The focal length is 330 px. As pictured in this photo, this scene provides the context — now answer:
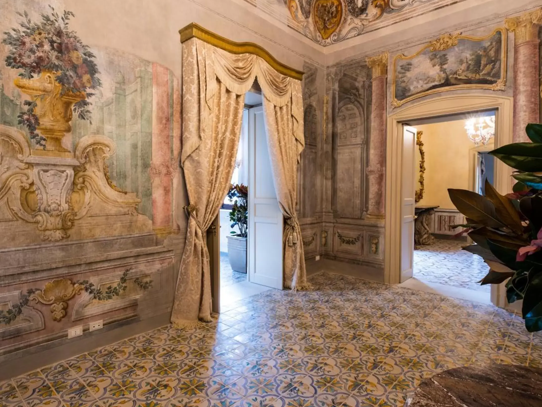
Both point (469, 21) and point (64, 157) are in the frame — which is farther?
point (469, 21)

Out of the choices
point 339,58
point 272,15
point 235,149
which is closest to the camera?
point 235,149

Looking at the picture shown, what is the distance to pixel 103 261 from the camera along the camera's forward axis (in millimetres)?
2960

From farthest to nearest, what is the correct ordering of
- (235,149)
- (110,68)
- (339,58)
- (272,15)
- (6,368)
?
(339,58), (272,15), (235,149), (110,68), (6,368)

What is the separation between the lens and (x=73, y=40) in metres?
2.70

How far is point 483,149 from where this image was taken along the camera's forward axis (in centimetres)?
926

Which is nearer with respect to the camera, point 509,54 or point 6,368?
point 6,368

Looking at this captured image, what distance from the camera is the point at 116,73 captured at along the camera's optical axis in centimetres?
298

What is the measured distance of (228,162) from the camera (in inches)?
150

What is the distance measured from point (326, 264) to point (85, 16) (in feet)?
15.7

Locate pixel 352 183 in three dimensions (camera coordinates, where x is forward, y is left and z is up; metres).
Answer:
(5.48, -1.32, 0.32)

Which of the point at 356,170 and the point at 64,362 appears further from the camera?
the point at 356,170

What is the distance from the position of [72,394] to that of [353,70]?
540cm

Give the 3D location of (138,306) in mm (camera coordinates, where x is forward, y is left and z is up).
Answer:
(3238, 1315, -1016)

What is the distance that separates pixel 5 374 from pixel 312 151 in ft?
15.0

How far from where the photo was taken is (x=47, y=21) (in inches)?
100

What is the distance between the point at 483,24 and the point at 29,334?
5898 mm

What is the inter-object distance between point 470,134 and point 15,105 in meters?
8.84

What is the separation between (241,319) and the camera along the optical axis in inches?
145

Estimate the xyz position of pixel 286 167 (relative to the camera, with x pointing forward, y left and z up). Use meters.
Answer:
(4.67, -0.21, 0.51)

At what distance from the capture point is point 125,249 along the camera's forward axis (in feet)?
10.2

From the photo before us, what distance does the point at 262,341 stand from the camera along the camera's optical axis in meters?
3.20

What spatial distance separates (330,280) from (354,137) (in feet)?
7.60
